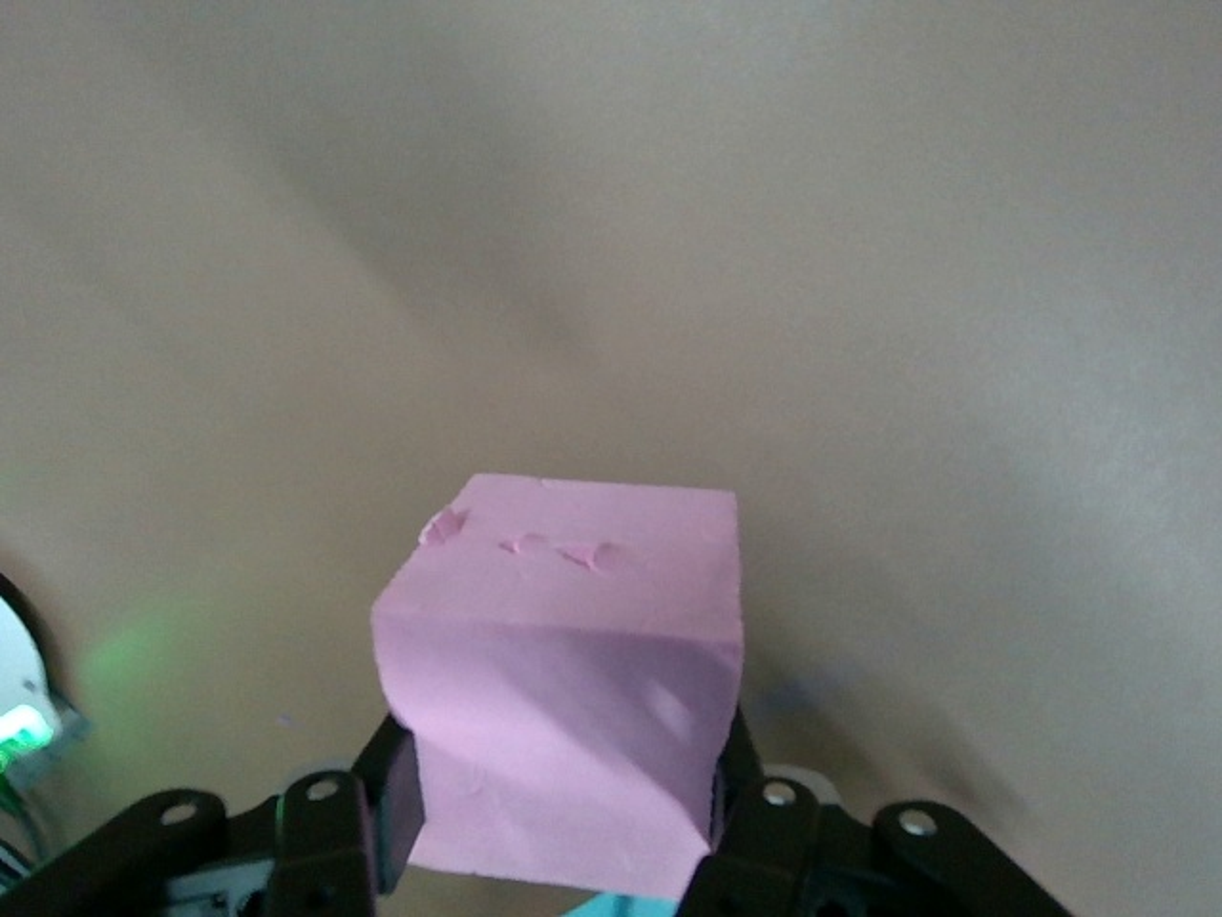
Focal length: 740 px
Q: How far does the pink block lie from the point of view of this shot? A rough figure will do.
A: about 12 centimetres
Q: What does the pink block measure across? A rough figure will do.
A: about 6 centimetres
